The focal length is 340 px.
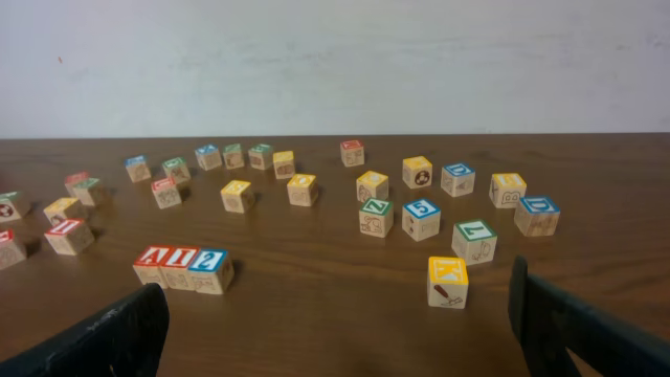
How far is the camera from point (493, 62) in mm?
527

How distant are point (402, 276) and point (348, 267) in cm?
5.5

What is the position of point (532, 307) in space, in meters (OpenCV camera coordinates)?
(0.050, 0.030, 0.084)

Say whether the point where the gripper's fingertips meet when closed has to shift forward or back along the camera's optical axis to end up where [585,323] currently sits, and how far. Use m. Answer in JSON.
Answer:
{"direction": "back", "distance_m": 0.028}

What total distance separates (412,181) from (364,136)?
19.9 cm

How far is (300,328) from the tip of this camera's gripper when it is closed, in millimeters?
213

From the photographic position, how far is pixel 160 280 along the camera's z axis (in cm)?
33.4

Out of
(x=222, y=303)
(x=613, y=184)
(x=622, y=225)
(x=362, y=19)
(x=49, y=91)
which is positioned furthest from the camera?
(x=49, y=91)

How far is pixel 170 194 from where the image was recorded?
0.463 metres

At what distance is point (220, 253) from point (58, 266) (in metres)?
0.211

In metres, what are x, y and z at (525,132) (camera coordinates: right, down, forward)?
(0.329, -0.092, 0.574)

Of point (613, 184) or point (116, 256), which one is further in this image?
point (613, 184)

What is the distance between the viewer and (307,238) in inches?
15.29

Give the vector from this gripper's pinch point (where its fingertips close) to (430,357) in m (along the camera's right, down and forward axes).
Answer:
(0.076, 0.095, 0.161)

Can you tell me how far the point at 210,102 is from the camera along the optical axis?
0.654 m

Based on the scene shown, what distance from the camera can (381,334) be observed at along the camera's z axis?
10.89 inches

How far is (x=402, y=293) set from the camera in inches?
12.17

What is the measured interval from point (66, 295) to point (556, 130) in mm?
713

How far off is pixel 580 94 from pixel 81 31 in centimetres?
87.9

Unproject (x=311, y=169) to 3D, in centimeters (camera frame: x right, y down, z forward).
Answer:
(-3.1, -2.8, 53.2)

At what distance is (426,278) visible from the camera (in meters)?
0.323

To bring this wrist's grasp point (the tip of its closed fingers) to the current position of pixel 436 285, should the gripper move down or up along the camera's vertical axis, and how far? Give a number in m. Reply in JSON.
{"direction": "down", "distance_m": 0.047}

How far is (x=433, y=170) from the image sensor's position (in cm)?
49.6

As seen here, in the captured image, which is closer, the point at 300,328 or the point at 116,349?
the point at 116,349

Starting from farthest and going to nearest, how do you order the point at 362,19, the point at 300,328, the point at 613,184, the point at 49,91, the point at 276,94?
the point at 49,91
the point at 276,94
the point at 362,19
the point at 613,184
the point at 300,328

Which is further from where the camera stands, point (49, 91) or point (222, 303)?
point (49, 91)
